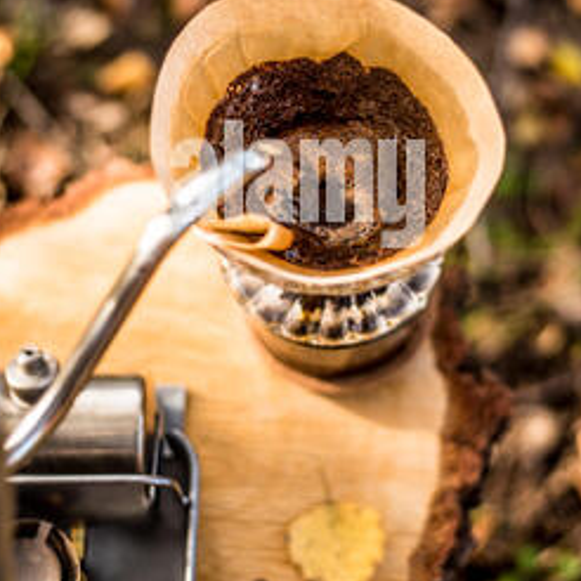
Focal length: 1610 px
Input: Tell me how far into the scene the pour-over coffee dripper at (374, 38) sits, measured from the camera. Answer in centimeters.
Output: ~62.7 centimeters
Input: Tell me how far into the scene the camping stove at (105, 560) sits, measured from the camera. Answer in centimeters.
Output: ~63.4 centimeters
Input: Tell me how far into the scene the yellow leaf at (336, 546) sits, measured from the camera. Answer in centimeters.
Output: ~65.3 centimeters
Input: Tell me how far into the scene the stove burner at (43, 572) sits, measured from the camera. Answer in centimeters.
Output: ~61.7 centimeters
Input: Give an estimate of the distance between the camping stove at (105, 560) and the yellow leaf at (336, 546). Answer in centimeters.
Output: ~9.4 centimeters
